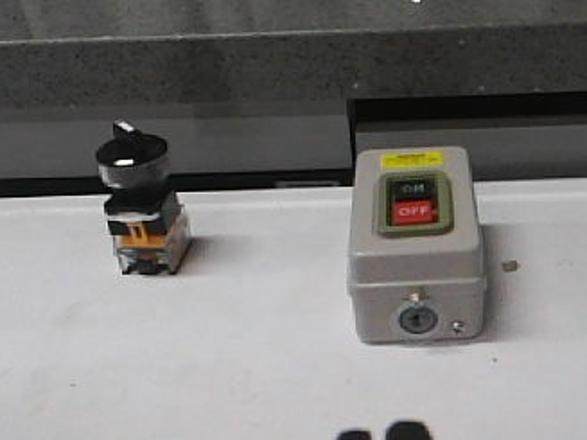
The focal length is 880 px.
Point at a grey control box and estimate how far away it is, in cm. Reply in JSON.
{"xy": [415, 277], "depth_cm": 37.1}
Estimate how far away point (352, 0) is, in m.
0.51
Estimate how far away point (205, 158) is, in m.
0.53
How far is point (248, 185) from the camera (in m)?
0.53
